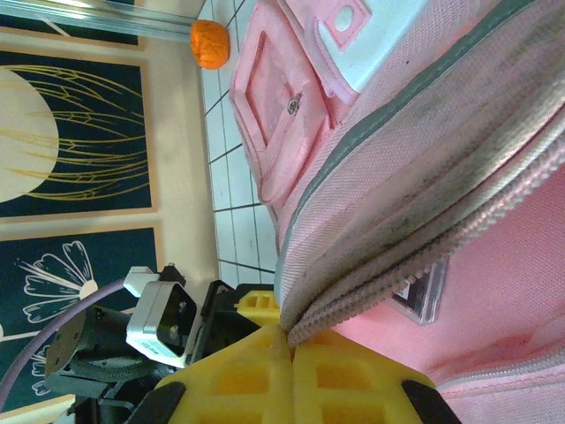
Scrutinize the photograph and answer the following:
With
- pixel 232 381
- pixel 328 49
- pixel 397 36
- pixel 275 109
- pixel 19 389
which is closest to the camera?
pixel 232 381

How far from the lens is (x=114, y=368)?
0.28 meters

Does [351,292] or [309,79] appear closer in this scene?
[351,292]

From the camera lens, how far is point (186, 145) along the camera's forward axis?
2.573ft

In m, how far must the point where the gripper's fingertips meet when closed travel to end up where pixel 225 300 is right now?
0.20

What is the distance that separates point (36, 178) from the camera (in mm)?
658

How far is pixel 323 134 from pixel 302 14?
8.1 centimetres

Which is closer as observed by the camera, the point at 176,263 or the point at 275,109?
the point at 275,109

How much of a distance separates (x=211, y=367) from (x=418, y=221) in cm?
5.1

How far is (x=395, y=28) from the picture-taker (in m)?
0.17

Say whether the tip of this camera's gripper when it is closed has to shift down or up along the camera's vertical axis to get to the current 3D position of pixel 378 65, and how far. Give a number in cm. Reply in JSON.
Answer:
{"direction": "up", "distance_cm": 11.2}

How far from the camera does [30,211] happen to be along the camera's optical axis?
65.1 centimetres

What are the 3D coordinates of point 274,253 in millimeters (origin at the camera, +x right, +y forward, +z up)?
(-10, 492, -54)

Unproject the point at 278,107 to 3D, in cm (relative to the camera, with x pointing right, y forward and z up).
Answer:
(-0.3, 27.3, 8.5)

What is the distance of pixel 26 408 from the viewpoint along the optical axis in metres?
0.61

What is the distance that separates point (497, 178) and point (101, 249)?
76.1 centimetres

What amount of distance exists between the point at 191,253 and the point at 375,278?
74.4 centimetres

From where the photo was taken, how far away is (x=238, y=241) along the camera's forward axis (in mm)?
612

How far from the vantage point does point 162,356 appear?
250mm

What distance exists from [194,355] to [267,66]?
236 millimetres

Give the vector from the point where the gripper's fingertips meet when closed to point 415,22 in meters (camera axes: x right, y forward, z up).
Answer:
(0.059, 0.066, 0.123)

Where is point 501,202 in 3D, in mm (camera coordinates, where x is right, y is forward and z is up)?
(40, 63, 2)

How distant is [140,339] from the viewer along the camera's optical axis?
0.752 ft

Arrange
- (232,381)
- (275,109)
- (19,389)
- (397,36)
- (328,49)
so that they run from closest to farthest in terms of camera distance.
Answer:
(232,381)
(397,36)
(328,49)
(275,109)
(19,389)

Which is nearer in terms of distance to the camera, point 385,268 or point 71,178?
point 385,268

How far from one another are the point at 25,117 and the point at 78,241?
0.833 ft

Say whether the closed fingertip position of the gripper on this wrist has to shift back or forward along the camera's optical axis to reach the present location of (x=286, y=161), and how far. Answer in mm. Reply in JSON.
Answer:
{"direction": "forward", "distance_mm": 161}
